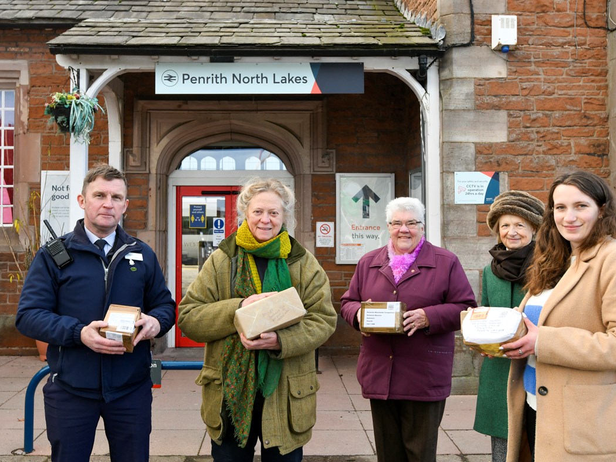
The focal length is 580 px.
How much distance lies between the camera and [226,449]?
9.00ft

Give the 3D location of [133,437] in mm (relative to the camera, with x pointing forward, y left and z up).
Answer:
(2779, 827, -978)

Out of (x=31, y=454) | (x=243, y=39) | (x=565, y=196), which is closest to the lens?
(x=565, y=196)

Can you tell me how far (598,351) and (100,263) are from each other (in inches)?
84.2

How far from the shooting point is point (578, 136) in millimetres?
6127

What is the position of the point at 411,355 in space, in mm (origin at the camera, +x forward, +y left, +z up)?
(3105, -551, -664)

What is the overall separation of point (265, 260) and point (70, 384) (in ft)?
3.44

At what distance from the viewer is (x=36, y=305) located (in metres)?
2.66

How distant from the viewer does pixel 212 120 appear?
7754 mm

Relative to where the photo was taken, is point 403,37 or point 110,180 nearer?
point 110,180

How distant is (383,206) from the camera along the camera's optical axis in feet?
25.6

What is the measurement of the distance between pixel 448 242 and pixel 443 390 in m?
3.05

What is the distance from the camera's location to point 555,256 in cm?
232

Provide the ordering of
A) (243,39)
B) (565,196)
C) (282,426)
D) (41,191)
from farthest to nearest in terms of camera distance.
(41,191) → (243,39) → (282,426) → (565,196)

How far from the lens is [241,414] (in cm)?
268

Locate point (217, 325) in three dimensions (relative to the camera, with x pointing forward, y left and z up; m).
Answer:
(2.65, 0.41, -0.43)

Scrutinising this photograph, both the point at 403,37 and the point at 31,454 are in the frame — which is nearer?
the point at 31,454

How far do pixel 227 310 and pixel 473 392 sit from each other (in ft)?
13.2

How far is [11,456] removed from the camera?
421 cm

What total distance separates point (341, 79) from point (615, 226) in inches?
163

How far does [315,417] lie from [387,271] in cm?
90

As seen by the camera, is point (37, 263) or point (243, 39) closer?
point (37, 263)

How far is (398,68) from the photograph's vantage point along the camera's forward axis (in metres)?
6.01
